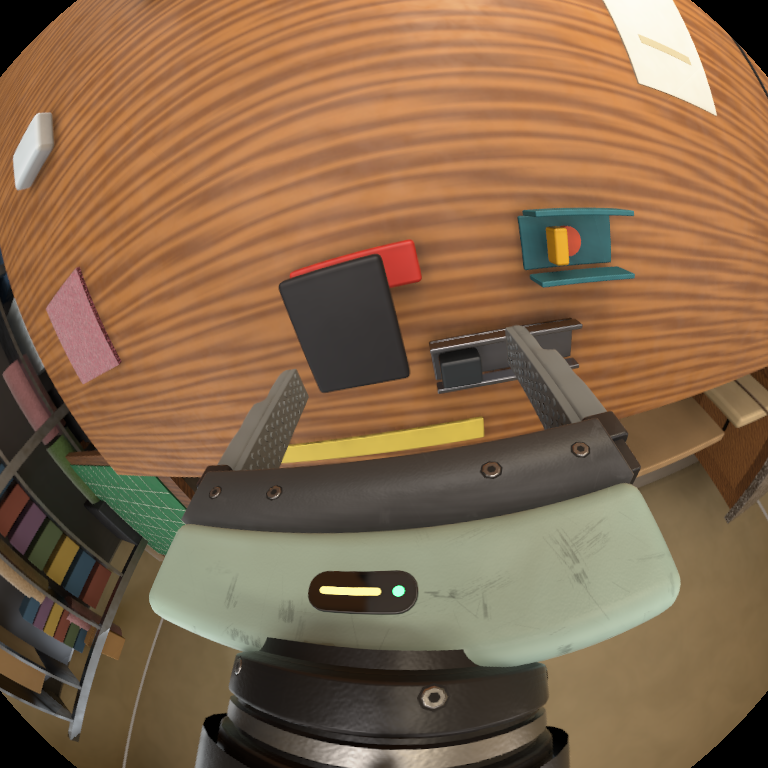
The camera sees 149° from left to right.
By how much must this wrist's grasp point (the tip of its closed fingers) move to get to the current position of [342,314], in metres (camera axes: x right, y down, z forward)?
(-0.050, -0.059, 0.138)

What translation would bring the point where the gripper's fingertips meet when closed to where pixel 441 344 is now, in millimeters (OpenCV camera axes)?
(74, -46, 264)

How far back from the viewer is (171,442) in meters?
0.641

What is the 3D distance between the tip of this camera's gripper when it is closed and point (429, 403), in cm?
37.3

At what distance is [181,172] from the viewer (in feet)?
0.993

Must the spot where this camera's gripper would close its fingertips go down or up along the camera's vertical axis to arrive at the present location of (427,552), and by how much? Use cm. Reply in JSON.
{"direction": "down", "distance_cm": 3.9}

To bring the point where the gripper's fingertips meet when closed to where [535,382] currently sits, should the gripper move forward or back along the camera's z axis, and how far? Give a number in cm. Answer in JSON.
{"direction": "back", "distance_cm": 4.8}

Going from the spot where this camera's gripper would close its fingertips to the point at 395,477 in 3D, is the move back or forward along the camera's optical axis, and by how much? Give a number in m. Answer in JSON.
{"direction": "back", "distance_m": 0.090}

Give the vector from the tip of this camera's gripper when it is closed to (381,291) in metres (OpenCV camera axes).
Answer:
(-0.011, -0.078, 0.123)

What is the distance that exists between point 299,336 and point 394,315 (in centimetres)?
10.4

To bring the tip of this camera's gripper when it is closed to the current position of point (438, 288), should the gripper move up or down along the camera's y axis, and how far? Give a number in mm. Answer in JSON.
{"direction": "up", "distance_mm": 126}

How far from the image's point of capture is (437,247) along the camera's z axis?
14.59 inches

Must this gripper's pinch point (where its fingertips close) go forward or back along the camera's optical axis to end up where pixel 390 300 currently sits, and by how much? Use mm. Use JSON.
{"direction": "forward", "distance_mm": 129}

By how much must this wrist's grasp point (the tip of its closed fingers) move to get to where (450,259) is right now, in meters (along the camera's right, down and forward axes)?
(0.083, -0.162, 0.226)

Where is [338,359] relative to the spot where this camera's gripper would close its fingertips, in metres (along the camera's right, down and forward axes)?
(-0.058, -0.016, 0.167)

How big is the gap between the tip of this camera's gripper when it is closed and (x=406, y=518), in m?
0.106

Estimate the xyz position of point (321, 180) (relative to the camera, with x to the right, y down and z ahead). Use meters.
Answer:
(-0.084, -0.272, 0.325)

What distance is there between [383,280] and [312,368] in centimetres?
12.8

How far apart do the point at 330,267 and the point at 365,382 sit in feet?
0.434

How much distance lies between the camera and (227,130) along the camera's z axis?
0.273m
